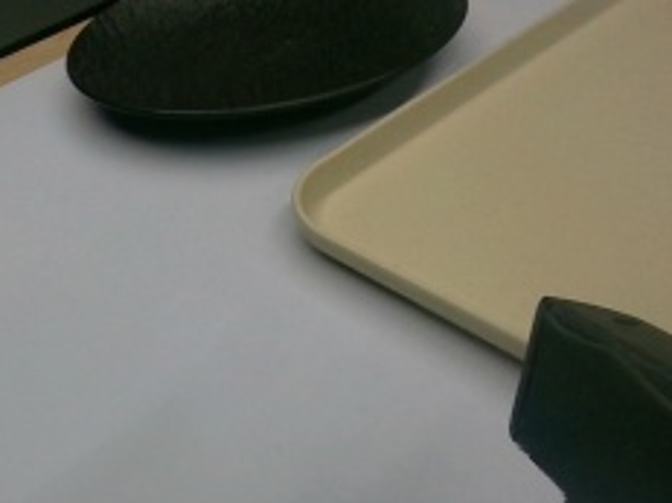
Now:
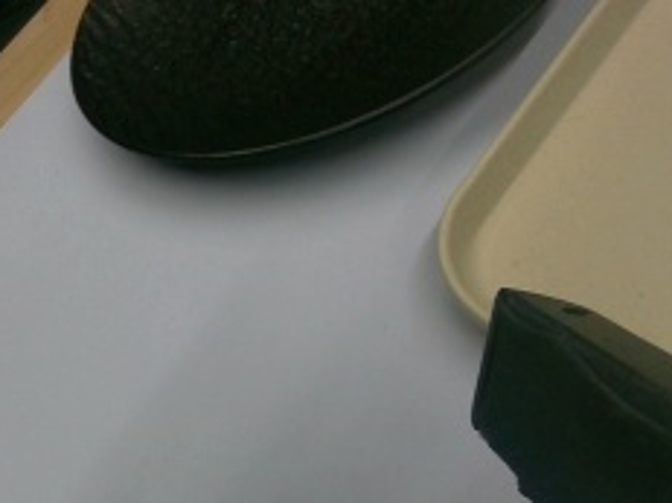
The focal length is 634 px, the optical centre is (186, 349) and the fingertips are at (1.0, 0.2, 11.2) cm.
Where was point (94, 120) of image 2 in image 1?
[79, 81]
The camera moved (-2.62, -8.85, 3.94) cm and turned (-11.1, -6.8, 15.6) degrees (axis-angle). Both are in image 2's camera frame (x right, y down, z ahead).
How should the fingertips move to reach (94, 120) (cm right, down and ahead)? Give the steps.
Match in image 1: (79, 81)
Lens distortion: small
With the camera's turn undone = (79, 81) rotated by (11.1, 6.8, -15.6) degrees = (57, -36)
Shift in y = -36 - 120 = -156 px
Pixels from centre = -36 - 349 = -385 px
Depth = (focal length * move down - pixels from centre * move ahead) / shift = (634 * (-8.85) - (-385) * 3.94) / (-156) = (-5610.9 - (-1516.9)) / (-156) = -4094 / (-156) = 26.2 cm
Right of the camera = (x - centre x) * depth / focal length = (94 - 186) * 26.2 / 634 = -3.8 cm
Down from the camera = (y - centre y) * depth / focal length = (120 - 349) * 26.2 / 634 = -9.5 cm
From the fingertips = (right, down, depth) - fingertips = (-3.8, -9.5, 26.2) - (1.0, 0.2, 11.2) = (-4.8, -9.7, 15.0) cm
Between the fingers? no
